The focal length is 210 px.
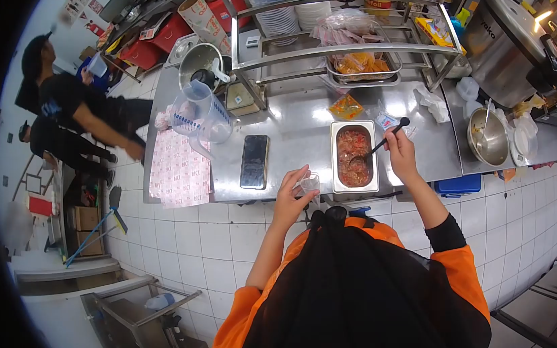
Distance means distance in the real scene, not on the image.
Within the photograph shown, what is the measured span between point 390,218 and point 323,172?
97.0 cm

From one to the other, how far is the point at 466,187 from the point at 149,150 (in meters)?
1.485

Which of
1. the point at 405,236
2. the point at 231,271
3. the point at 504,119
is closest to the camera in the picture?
the point at 504,119

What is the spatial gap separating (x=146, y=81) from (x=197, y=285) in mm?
2550

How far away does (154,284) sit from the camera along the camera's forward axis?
1735 mm

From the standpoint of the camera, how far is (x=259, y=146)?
0.620m

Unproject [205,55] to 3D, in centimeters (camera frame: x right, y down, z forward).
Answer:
(-26.5, -39.6, 59.5)

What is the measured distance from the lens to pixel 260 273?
1.443 ft

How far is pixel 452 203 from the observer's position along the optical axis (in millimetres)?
1110

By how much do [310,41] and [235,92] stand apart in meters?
0.404

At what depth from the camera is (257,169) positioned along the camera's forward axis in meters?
0.610

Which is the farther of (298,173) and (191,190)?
(191,190)

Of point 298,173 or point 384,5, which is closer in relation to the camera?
point 298,173

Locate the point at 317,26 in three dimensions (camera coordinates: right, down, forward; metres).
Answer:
(0.110, -0.480, 0.536)

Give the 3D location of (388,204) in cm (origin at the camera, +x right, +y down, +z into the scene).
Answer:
(74.4, 21.9, 125.7)

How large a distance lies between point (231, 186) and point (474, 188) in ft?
3.708

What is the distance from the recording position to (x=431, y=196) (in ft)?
1.124

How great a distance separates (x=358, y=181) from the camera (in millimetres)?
483

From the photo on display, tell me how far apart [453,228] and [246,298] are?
0.460 m

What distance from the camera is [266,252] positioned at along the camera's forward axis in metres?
0.446

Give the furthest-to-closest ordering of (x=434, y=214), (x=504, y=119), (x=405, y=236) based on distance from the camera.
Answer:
(x=405, y=236), (x=504, y=119), (x=434, y=214)

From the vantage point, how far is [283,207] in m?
0.433

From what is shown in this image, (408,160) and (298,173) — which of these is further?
(298,173)
